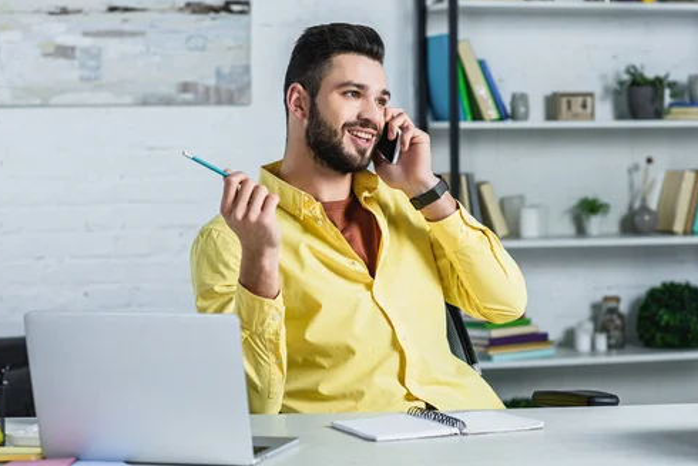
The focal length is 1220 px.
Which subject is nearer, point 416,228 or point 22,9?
point 416,228

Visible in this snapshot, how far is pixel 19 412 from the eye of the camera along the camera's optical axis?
3.35 metres

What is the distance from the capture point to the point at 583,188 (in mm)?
4361

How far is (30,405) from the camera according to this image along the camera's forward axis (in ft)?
11.0

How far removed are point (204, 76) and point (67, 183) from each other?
0.56 m

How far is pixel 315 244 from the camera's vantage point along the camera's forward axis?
2453 millimetres

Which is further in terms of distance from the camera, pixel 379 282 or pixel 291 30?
pixel 291 30

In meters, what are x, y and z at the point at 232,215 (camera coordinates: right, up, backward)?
(-0.19, 0.03, -2.02)

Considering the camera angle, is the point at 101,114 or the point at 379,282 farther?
the point at 101,114

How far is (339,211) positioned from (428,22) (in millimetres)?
1768

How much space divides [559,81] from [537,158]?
282 millimetres

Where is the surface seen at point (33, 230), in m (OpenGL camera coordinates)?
(-1.02, 0.01, -3.94)

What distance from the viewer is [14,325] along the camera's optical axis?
3.95 m

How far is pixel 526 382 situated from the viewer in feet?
14.2

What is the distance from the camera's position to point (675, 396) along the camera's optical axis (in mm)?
4466

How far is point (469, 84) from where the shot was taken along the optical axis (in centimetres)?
402

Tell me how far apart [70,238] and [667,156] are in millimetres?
2136

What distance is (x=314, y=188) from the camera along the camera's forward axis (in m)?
2.57

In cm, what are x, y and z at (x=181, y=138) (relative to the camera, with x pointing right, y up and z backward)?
(-55, 31, -399)

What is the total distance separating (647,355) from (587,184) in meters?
0.66

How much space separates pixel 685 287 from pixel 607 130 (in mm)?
624
